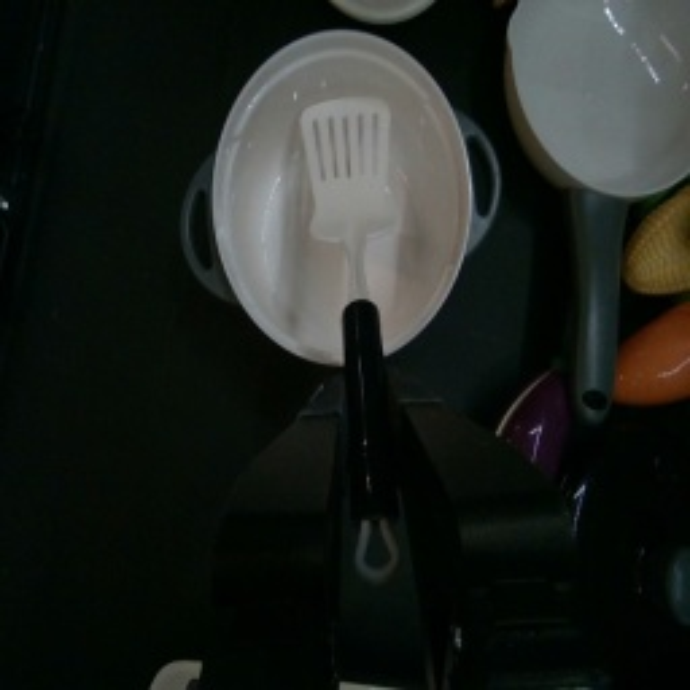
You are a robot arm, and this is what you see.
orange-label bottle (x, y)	orange-label bottle not found
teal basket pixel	no teal basket visible
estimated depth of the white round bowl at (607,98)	9.4 inches
